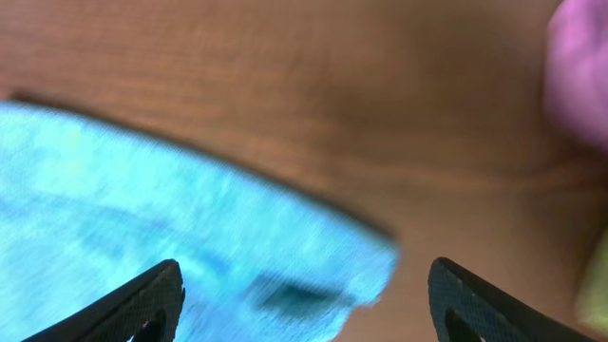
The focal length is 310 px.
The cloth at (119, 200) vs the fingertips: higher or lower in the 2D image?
higher

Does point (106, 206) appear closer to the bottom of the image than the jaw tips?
no

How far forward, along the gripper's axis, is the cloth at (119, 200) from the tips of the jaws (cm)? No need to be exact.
12cm

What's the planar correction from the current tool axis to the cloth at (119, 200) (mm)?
135mm left / 43mm down

